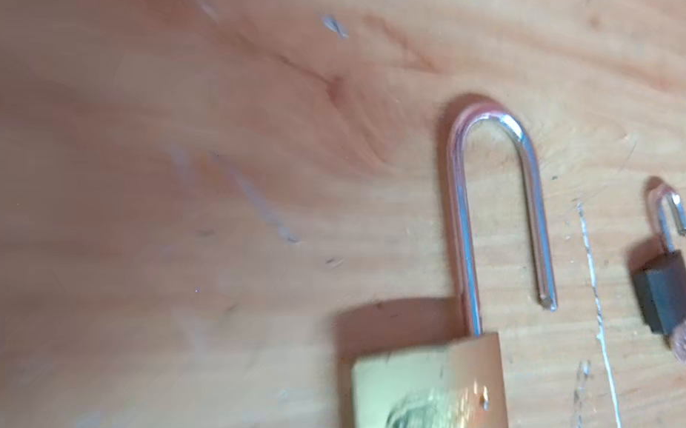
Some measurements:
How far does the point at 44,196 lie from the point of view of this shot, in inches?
5.7 in
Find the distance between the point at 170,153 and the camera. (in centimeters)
15.7 cm
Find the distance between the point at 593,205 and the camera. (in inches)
8.3 in
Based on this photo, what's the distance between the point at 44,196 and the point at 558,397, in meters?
0.183 m
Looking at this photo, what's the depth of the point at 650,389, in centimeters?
20.7 cm
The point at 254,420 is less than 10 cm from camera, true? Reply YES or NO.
NO
